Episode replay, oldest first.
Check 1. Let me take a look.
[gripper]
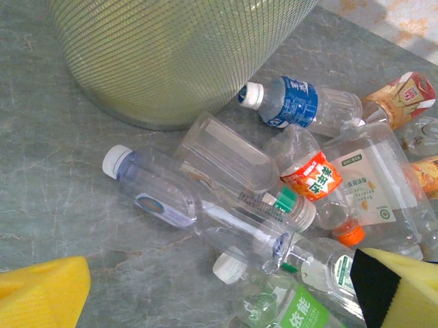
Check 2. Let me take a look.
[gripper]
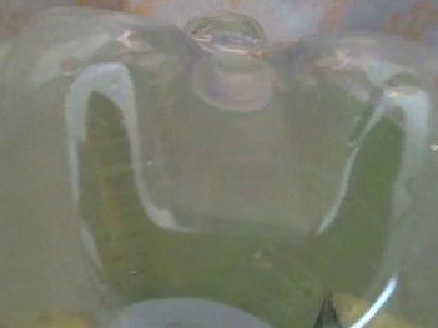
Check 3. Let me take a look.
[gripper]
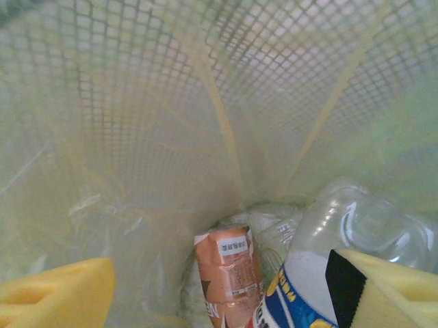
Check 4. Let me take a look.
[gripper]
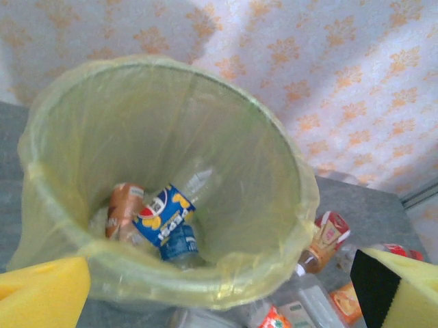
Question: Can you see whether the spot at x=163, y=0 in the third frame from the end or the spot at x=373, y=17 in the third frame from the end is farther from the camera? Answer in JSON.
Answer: {"result": "spot at x=373, y=17 in the third frame from the end"}

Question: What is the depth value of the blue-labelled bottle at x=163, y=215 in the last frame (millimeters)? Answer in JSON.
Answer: {"result_mm": 368}

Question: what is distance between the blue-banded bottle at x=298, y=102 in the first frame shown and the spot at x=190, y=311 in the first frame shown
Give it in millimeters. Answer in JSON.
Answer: {"result_mm": 254}

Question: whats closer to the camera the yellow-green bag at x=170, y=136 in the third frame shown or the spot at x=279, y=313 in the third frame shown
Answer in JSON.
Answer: {"result": "yellow-green bag at x=170, y=136 in the third frame shown"}

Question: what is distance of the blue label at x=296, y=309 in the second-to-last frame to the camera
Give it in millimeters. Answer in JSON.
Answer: {"result_mm": 147}

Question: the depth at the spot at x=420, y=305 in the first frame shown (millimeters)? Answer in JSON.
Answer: {"result_mm": 63}

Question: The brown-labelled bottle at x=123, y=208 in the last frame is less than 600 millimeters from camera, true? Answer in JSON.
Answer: {"result": true}

